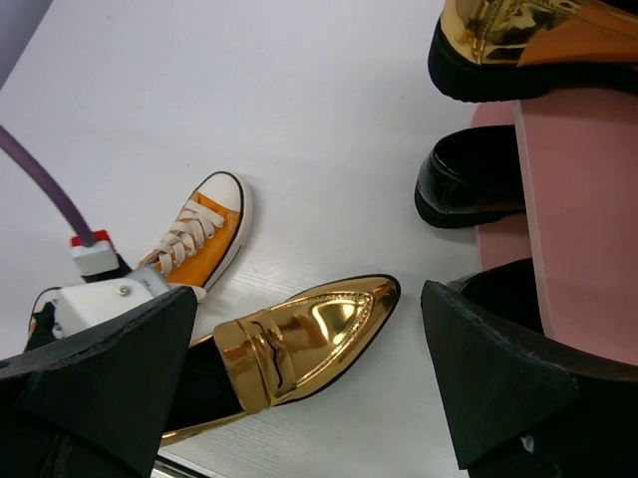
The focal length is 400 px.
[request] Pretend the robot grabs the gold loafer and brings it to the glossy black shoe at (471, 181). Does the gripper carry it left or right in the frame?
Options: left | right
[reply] right
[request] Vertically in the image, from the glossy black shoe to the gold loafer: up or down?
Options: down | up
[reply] down
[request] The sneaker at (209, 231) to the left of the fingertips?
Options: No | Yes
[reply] Yes
